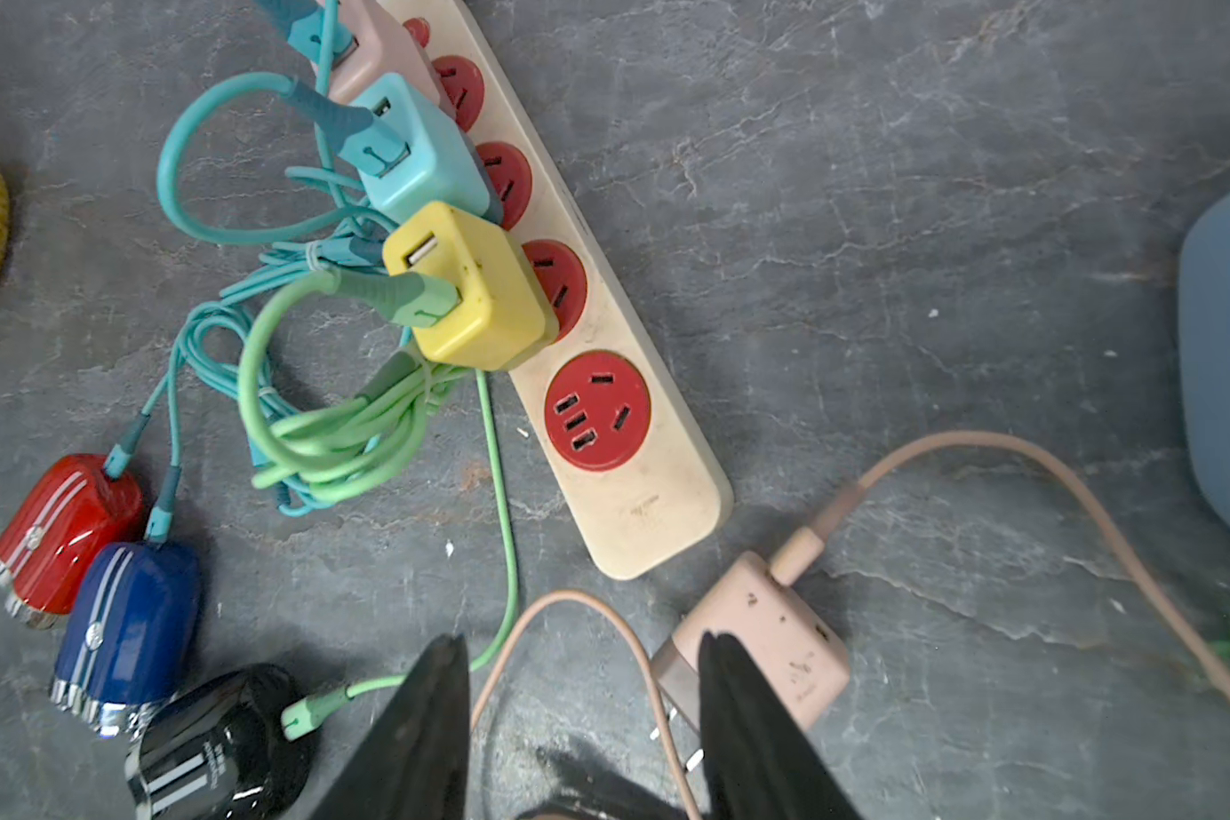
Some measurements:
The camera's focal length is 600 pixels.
(1) If depth is the z coordinate along the optical axis, pointing away from the lens, is the depth of the red shaver at pixel [67, 524] higher than that of the teal charger at pixel [426, 163]?
Solution: yes
(2) Using only one horizontal arrow key, which one, right or left, walks a crosshair from the red shaver at pixel [67, 524] onto the teal charger at pixel [426, 163]?
Solution: right
(3) Sweeping across the image from its right edge, which of the red shaver at pixel [67, 524] or the teal charger at pixel [426, 163] would the gripper draw level with first?
Solution: the teal charger
(4) Which wording, farther from or closer to, turns 'the yellow charger at pixel [478, 296] is ___ the lens than the red shaver at pixel [67, 524]' into a correct statement?
Solution: closer to
(5) Scanning the image like a line of Arabic text, which would you come to first, the loose pink charger at pixel [772, 623] or the yellow charger at pixel [478, 296]?
Solution: the loose pink charger
(6) If the blue shaver at pixel [132, 623] were pushed directly away from the centre of the photo, which way would it move in the image, left or right?
Solution: left
